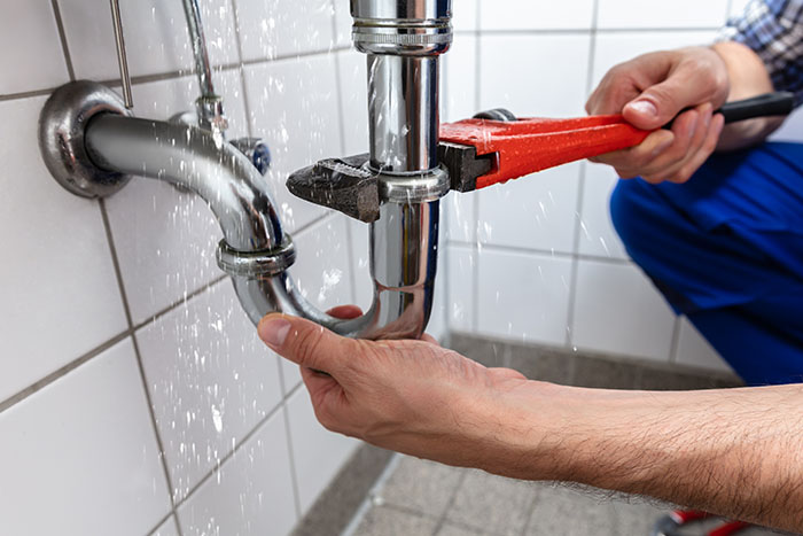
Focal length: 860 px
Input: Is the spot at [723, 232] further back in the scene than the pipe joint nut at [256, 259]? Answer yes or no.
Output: Yes
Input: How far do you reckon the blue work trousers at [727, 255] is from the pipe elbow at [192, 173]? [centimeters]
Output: 51.2 cm
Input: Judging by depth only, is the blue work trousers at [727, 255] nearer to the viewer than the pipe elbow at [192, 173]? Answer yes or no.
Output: No
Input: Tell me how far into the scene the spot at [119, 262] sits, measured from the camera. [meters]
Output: 0.486 m
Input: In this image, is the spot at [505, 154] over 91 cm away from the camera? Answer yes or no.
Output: No
